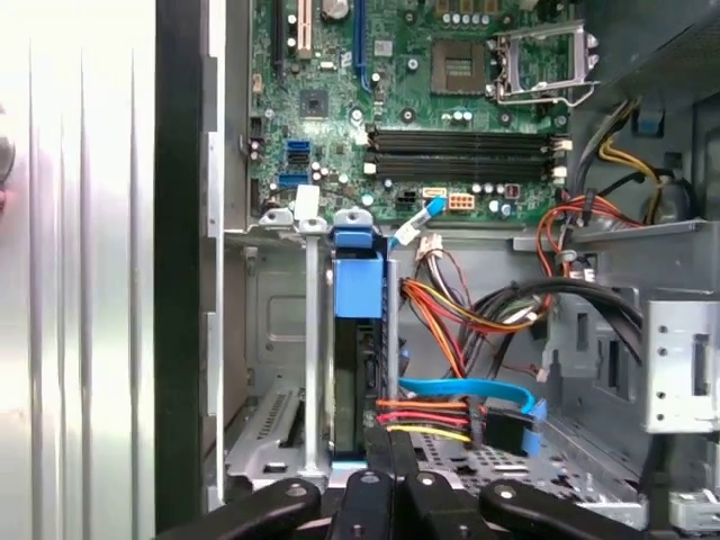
Q: For the log: distance between the spot at pixel [264, 191] and the disk seen at [360, 377]? In cm, please. Don't use digits.
A: nineteen centimetres
Q: From this vantage point, how far off is the spot at pixel [232, 450]? In cm, please. Don't use digits.
A: twenty-three centimetres
Q: Seen from the camera, which is farther off, the spot at pixel [302, 284] or the disk seen at [360, 377]?
A: the spot at pixel [302, 284]
Q: From where the camera stands, is the spot at pixel [371, 520] or the spot at pixel [264, 191] closer?
A: the spot at pixel [371, 520]
Q: Work out how far the spot at pixel [371, 520] is from the spot at pixel [228, 48]. In cm, please. Don't use digits.
A: thirty centimetres
Q: Please tell me whether the spot at pixel [228, 48] or the spot at pixel [496, 287] is farther from the camera.
A: the spot at pixel [496, 287]
Q: Need depth of the spot at pixel [179, 451] from the camera. In cm, please. Don't use digits.
A: eighteen centimetres
